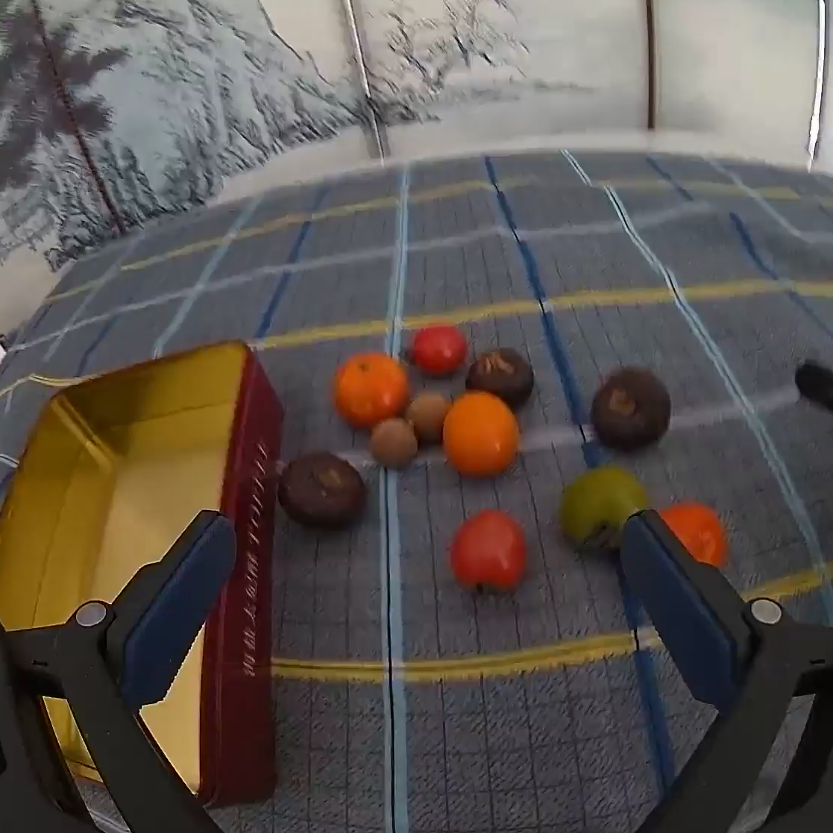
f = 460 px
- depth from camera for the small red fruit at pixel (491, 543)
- 17.5cm
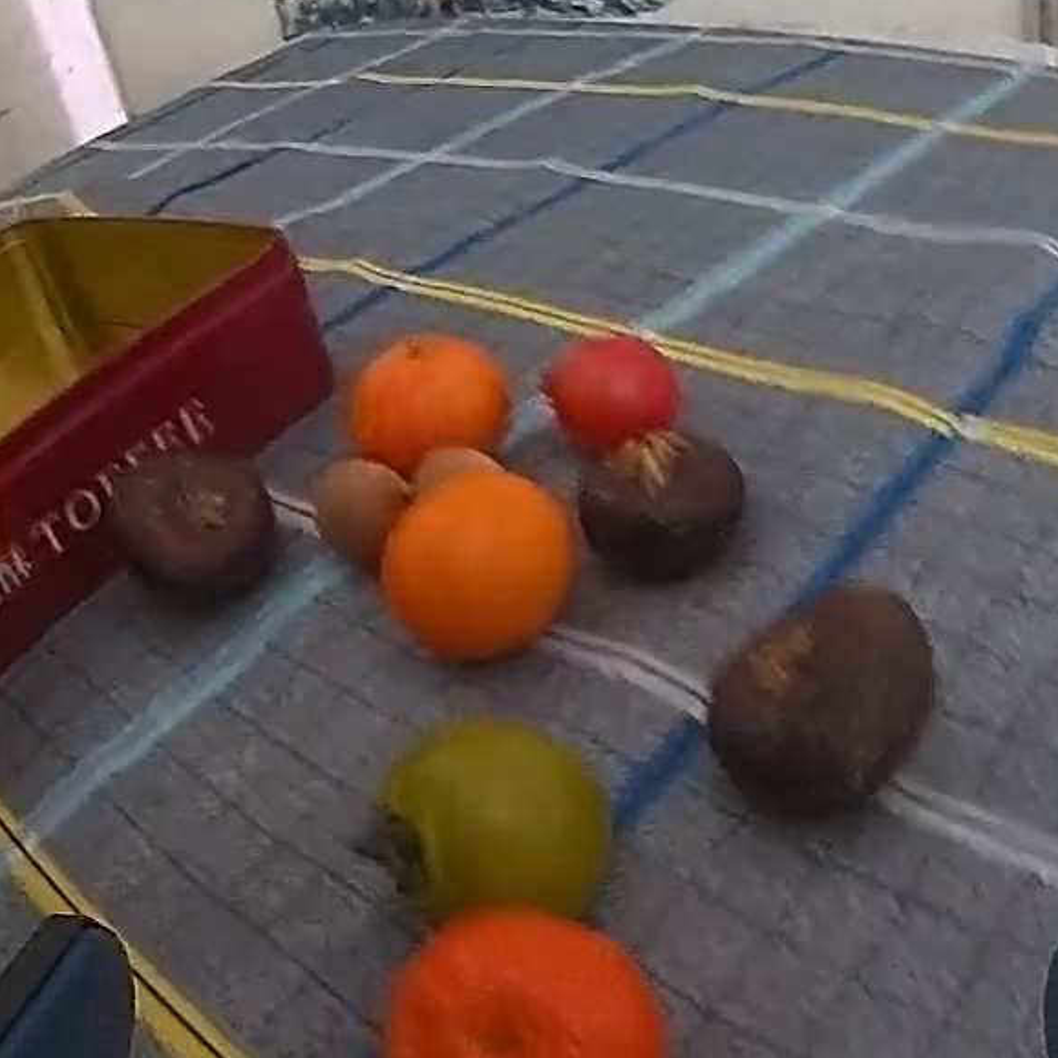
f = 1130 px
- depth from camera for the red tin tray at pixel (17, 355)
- 40.9cm
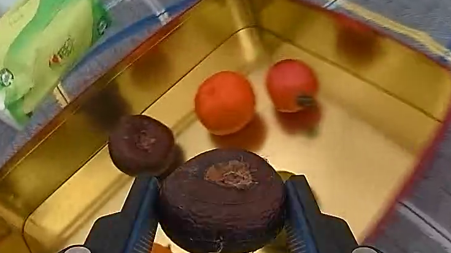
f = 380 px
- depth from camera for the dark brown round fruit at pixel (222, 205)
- 10.5cm
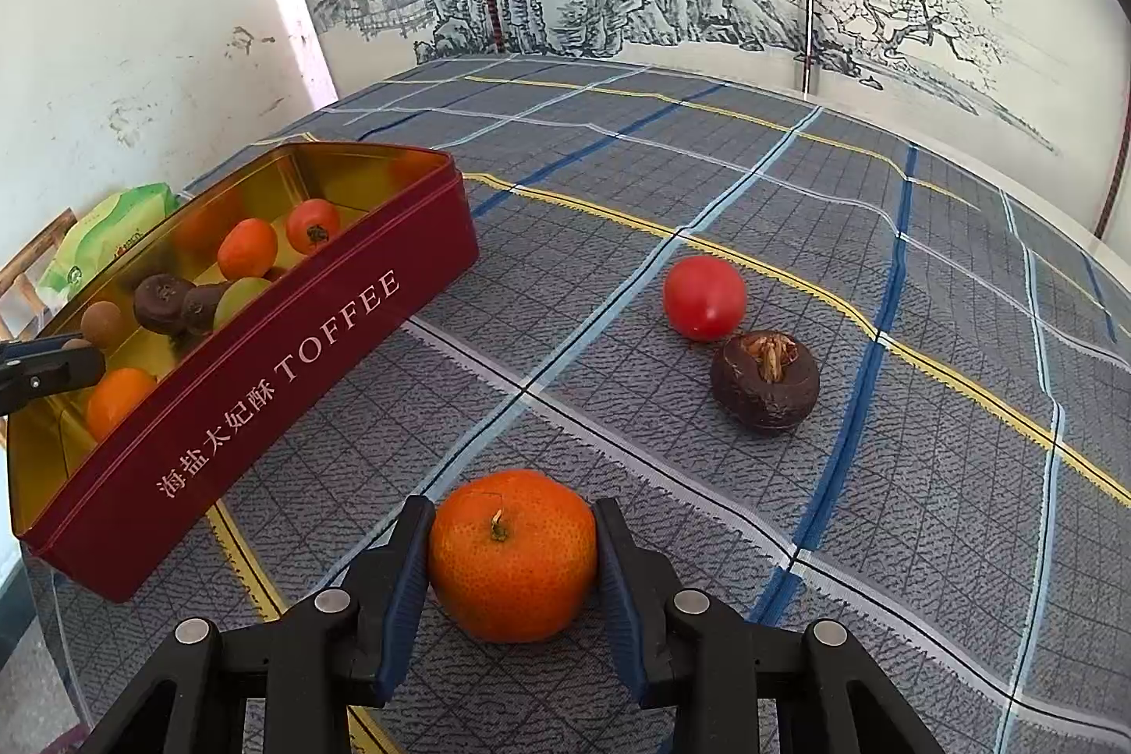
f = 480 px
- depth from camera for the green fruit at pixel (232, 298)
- 17.9cm
